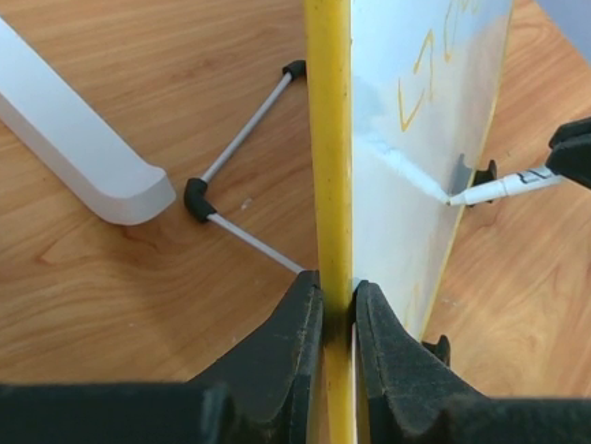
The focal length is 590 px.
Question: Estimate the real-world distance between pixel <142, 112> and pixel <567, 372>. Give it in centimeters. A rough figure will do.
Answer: About 32cm

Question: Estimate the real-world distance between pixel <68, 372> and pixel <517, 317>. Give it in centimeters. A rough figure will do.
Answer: About 28cm

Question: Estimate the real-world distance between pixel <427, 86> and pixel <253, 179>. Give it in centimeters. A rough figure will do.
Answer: About 19cm

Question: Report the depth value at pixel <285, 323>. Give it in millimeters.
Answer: About 108mm

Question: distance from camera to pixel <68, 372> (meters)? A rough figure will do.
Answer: About 0.25m

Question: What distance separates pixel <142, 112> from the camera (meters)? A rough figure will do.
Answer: About 0.33m

